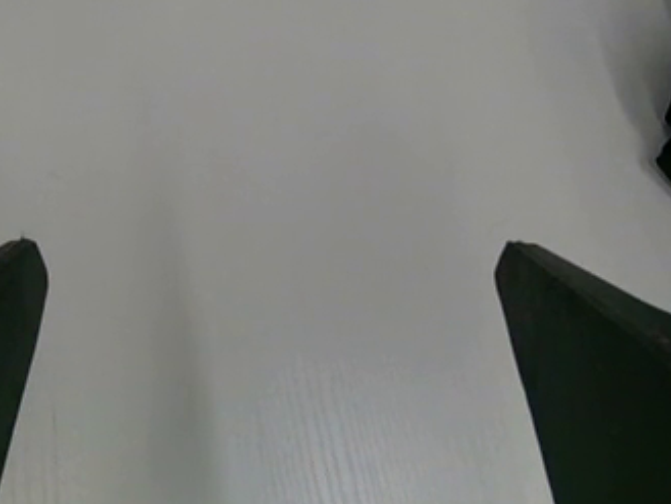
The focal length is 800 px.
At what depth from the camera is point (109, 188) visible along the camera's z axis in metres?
0.372

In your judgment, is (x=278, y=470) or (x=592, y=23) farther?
(x=592, y=23)

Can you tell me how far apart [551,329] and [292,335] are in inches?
9.88

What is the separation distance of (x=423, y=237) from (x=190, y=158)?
0.121 m

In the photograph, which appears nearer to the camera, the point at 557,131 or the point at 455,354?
the point at 455,354

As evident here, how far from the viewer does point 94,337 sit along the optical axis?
13.99 inches

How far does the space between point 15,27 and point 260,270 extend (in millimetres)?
175

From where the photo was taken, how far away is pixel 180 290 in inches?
14.48

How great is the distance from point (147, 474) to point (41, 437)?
48 millimetres

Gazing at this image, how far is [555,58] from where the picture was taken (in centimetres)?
43.9

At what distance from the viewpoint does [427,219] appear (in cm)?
40.0

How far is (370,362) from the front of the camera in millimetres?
378

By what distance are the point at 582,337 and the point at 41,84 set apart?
13.00 inches

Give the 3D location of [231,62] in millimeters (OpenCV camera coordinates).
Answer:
(-54, -98, 400)

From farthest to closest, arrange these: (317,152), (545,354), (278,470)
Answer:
(317,152), (278,470), (545,354)

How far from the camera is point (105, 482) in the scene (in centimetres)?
34.3

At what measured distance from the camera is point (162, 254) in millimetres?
370

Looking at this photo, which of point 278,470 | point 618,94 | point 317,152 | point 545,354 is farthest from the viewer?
point 618,94

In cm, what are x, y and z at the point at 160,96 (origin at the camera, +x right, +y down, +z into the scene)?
(-8.8, -7.8, 38.8)

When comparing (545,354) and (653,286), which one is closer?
(545,354)

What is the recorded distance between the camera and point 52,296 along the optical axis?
356 millimetres

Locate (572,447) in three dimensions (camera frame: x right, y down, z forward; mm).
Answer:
(35, 28, 123)

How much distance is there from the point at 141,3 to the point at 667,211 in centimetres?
29.7
